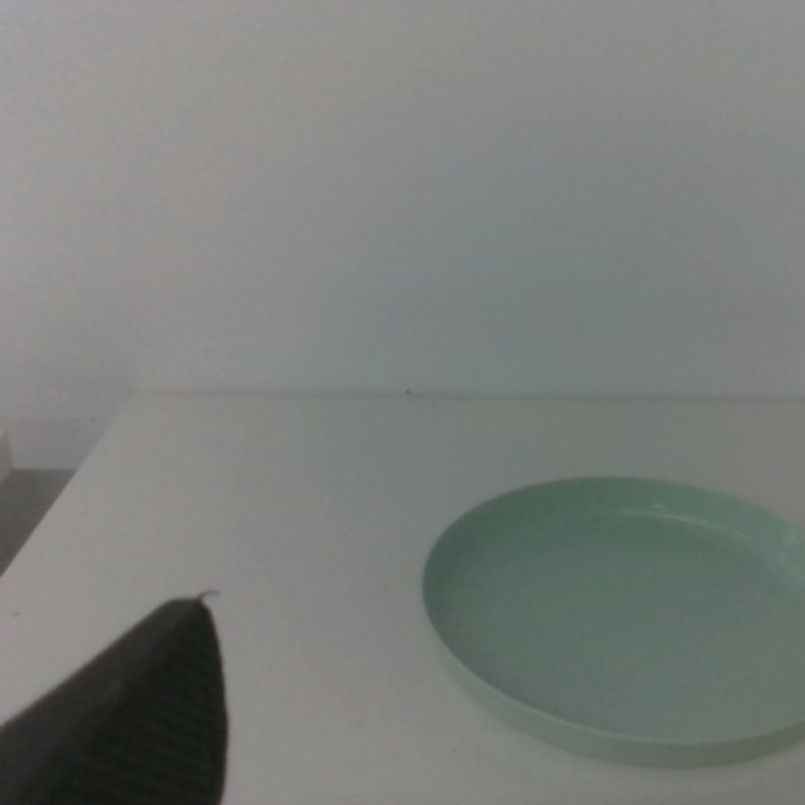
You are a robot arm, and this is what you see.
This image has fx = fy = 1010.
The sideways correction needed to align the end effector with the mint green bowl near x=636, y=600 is 6 cm right.
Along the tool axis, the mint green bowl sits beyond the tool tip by 29 cm.
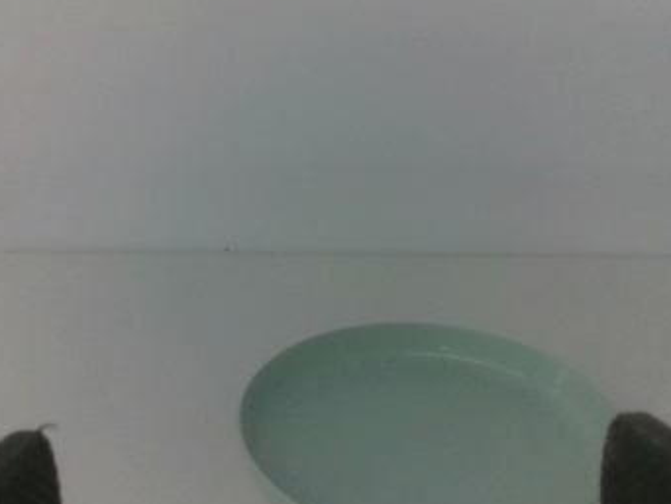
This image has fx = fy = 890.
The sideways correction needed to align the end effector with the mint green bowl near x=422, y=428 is 6 cm right.
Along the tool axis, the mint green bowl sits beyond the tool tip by 29 cm.
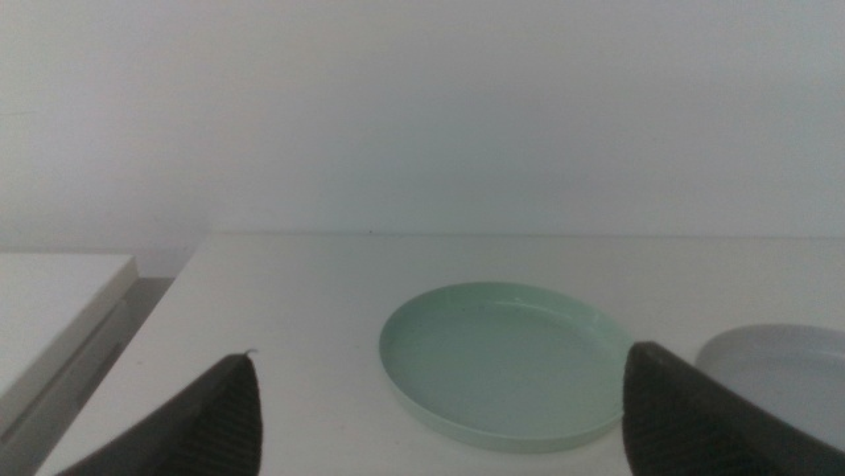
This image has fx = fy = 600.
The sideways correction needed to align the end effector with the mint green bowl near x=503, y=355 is 6 cm right.
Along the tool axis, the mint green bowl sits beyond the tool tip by 29 cm.
